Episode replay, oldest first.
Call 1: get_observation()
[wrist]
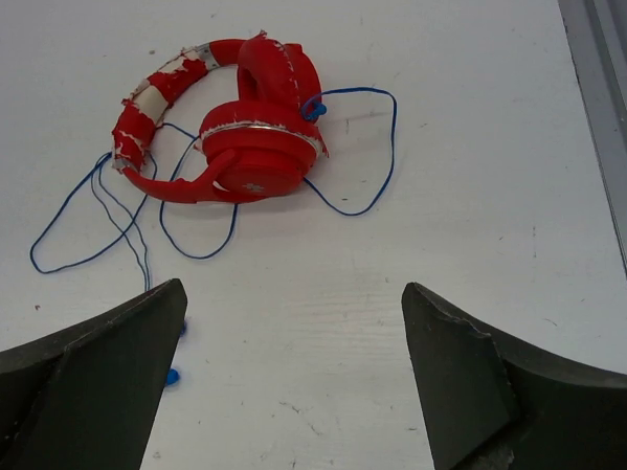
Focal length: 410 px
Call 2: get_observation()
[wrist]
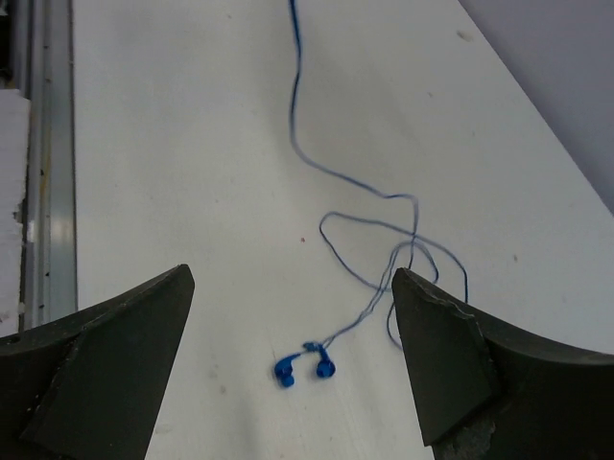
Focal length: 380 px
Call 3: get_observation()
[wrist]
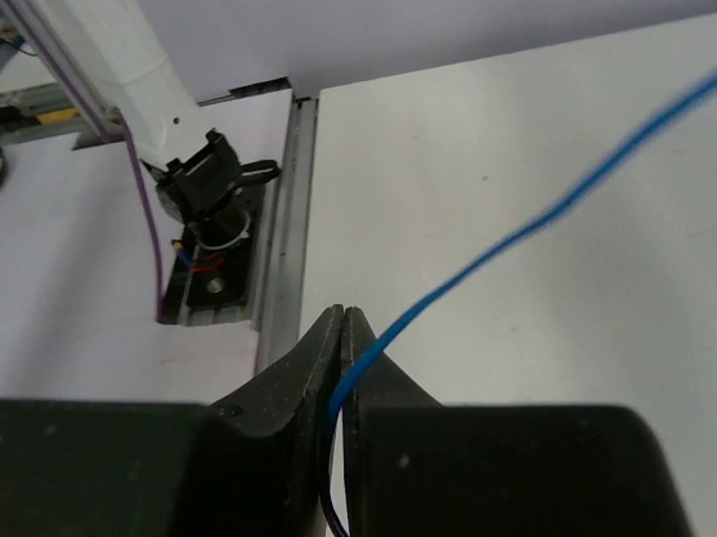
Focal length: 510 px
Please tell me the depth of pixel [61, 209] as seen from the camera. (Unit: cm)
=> roughly 73.1 cm
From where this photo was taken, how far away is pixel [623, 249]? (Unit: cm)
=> roughly 47.5 cm
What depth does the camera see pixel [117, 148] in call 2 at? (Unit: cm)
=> roughly 40.5 cm
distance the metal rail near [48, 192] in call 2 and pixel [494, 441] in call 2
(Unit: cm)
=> roughly 41.8 cm
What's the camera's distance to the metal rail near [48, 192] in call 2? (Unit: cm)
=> roughly 36.3 cm
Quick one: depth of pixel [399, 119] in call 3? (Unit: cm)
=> roughly 67.7 cm
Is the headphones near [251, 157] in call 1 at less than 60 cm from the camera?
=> yes
